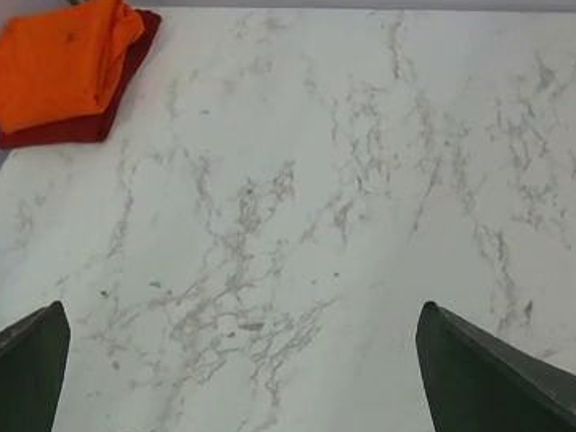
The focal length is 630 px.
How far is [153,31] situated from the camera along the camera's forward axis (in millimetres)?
859

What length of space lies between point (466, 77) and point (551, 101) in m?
0.088

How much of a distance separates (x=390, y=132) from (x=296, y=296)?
0.195 metres

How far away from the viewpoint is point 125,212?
720 millimetres

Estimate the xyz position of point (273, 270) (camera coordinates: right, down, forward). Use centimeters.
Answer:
(-1.5, 5.3, 60.9)

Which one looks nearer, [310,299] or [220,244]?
[310,299]

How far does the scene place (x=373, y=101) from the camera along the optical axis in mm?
675

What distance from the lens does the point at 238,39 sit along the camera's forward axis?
2.647ft

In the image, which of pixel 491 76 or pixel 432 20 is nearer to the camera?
pixel 491 76

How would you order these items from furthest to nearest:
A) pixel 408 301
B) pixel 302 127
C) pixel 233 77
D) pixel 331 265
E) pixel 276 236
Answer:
pixel 233 77 → pixel 302 127 → pixel 276 236 → pixel 331 265 → pixel 408 301

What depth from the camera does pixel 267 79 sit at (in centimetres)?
75.0

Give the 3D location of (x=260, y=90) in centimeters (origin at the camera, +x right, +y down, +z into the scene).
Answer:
(-3.3, -14.7, 74.3)

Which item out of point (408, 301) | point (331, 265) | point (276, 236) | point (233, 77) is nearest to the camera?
point (408, 301)

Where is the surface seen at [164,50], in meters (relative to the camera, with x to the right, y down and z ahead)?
(-0.169, -0.224, 0.851)

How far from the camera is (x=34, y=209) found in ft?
2.561

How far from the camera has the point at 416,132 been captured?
2.087ft

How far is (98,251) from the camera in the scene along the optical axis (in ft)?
2.306

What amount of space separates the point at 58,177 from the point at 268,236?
32.9 cm

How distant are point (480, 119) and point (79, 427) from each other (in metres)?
0.490

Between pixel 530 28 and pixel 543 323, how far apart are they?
1.041 feet

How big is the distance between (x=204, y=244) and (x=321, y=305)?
15.3 cm

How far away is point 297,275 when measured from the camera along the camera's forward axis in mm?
598
